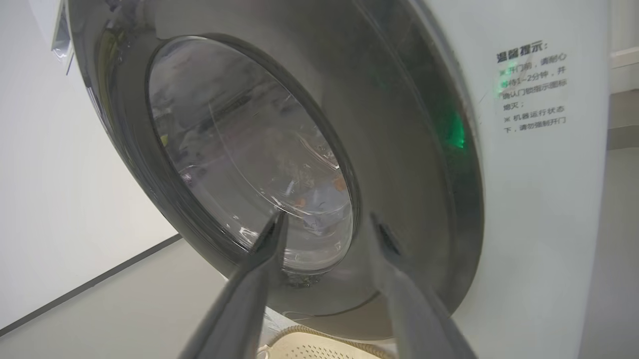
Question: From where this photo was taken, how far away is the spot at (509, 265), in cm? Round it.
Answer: about 16 cm

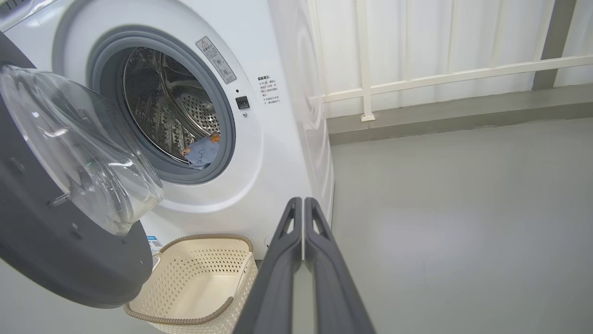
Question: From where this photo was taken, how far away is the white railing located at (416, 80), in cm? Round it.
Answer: about 108 cm

